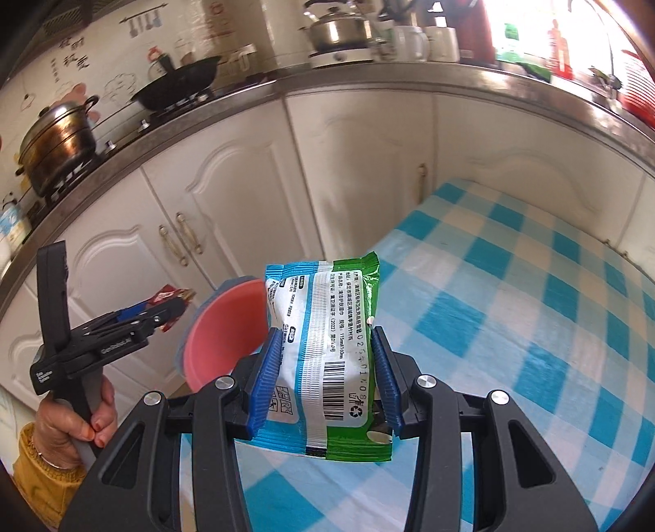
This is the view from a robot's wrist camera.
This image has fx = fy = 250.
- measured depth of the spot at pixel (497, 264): 0.255 m.
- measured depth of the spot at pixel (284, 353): 0.114 m.
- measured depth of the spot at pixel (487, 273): 0.248 m.
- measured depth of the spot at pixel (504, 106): 0.258 m.
